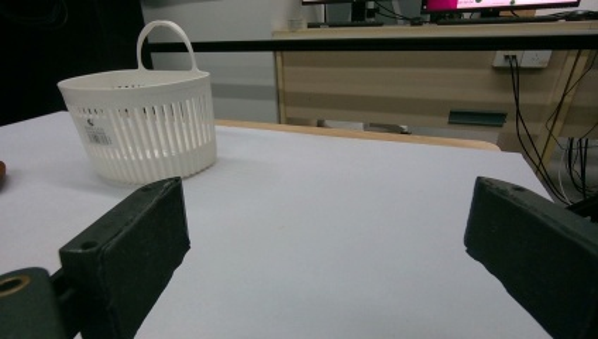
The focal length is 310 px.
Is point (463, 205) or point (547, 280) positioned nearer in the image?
point (547, 280)

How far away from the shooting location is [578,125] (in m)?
1.201

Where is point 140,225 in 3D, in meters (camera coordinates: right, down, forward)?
(-0.036, 0.013, 0.069)

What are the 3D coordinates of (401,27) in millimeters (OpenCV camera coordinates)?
(421, -579, 1245)

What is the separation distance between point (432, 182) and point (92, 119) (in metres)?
0.336

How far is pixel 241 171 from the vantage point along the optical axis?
1.125 feet

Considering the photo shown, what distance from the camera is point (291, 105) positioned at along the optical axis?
1.574m

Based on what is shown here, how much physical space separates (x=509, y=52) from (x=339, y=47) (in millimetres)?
647

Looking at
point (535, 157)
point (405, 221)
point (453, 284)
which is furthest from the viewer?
point (535, 157)

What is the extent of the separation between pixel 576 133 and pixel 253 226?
4.968ft

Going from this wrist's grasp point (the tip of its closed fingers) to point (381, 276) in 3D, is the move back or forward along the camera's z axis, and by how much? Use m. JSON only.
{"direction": "forward", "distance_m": 0.083}

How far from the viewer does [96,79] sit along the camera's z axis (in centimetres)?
36.7

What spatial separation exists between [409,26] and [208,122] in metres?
1.313

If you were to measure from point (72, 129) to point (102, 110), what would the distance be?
0.309 metres

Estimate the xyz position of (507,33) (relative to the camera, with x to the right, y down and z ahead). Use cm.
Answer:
(73.8, -48.1, 107.4)

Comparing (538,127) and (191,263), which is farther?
(538,127)

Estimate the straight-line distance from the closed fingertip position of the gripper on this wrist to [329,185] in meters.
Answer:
0.195

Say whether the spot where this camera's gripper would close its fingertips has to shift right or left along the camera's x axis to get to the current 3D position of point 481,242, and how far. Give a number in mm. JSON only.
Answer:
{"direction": "right", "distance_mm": 42}

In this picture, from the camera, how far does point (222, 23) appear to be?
1.466 meters

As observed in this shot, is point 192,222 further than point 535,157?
No

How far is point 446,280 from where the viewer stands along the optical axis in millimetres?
190

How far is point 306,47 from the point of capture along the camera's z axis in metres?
1.116

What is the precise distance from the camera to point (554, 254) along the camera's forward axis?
0.210 feet

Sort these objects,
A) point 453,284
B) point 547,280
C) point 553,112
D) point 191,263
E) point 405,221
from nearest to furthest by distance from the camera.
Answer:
1. point 547,280
2. point 453,284
3. point 191,263
4. point 405,221
5. point 553,112

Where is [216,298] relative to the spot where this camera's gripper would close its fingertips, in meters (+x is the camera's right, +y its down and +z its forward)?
(-0.058, 0.071, 0.071)

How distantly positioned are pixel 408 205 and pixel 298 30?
1300 millimetres

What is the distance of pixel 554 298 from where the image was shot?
65 millimetres
